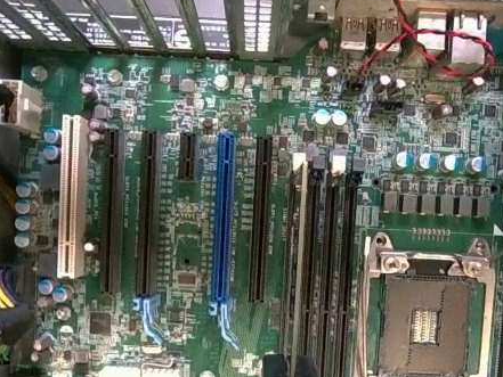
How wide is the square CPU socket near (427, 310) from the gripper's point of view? 4.9 cm
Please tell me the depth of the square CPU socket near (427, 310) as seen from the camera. 24.9 cm
